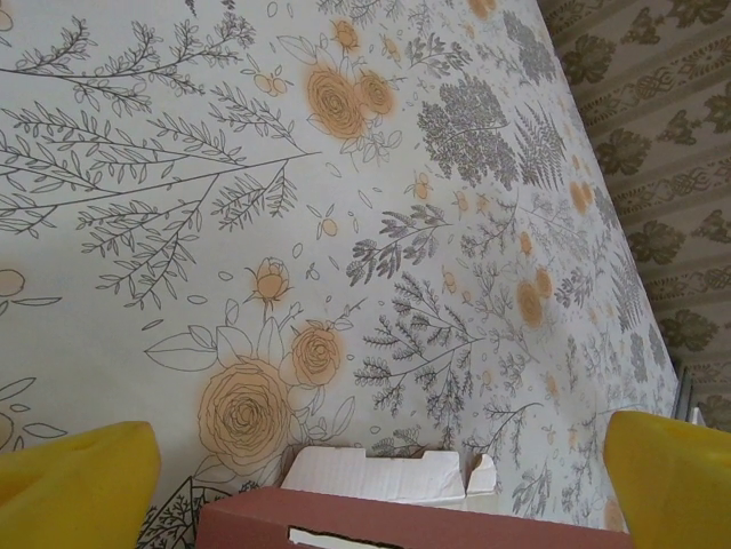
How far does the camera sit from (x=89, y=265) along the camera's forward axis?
0.479 ft

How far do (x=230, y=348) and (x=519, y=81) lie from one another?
0.434 meters

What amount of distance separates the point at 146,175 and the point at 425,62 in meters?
0.247

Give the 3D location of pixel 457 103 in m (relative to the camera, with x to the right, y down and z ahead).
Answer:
(0.071, -0.139, 0.359)

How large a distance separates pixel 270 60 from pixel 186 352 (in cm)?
15.2

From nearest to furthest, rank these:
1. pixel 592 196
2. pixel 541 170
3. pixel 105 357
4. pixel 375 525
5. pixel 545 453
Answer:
pixel 375 525 → pixel 105 357 → pixel 545 453 → pixel 541 170 → pixel 592 196

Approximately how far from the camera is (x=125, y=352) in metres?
0.147

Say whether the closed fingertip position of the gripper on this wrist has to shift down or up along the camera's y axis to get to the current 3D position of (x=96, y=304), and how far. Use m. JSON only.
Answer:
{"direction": "up", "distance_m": 0.025}

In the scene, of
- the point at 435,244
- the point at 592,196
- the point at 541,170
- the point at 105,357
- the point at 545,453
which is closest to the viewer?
the point at 105,357

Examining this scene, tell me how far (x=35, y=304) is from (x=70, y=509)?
0.285 feet

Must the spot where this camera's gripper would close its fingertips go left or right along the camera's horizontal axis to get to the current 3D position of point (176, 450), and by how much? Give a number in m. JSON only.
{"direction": "left", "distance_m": 0.068}

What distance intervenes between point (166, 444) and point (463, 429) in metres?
0.171

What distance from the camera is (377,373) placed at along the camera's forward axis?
0.225 meters

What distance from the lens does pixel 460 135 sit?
34.8 cm

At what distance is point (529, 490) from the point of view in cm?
29.6

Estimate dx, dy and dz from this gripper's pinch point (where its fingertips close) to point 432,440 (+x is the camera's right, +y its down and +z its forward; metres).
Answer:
(0.032, 0.056, 0.147)

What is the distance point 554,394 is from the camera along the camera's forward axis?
0.354 metres

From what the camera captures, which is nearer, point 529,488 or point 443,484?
point 443,484

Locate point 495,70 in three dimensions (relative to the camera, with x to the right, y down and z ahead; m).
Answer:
(0.122, -0.199, 0.430)

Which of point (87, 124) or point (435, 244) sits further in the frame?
point (435, 244)

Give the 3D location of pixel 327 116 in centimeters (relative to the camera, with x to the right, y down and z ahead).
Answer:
(-2.3, -8.8, 24.5)

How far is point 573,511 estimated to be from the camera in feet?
1.087

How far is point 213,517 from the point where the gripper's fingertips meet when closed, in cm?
7.9

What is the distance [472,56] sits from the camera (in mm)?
400

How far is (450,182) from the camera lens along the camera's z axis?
0.320 m

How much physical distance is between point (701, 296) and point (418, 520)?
2.260ft

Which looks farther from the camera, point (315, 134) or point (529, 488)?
point (529, 488)
